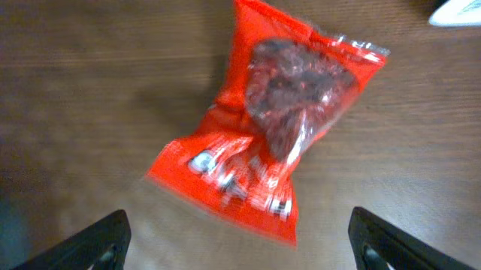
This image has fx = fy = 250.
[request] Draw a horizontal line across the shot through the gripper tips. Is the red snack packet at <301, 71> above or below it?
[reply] above
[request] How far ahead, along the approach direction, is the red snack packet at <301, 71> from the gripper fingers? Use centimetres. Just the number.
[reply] 8.5
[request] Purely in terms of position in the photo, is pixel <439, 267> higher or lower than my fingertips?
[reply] lower
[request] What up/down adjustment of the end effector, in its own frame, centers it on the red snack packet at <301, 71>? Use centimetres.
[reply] up by 4.1
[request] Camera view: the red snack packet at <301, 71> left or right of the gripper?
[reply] right
